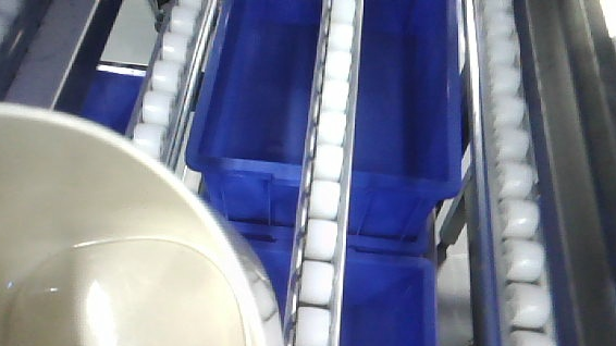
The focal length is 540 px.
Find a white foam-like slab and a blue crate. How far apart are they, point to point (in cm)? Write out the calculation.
White foam-like slab: at (313, 321), depth ≈ 36.6 cm
Blue crate: at (250, 120), depth ≈ 83.2 cm
Gap in the image plane ≈ 24.8 cm
Depth gap = 83.2 - 36.6 = 46.6 cm
Total distance = sqrt(gap in the image plane^2 + depth gap^2) = sqrt(24.8^2 + 46.6^2) = 52.8 cm
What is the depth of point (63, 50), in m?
0.425
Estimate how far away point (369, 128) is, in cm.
84.8
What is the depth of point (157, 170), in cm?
12.6
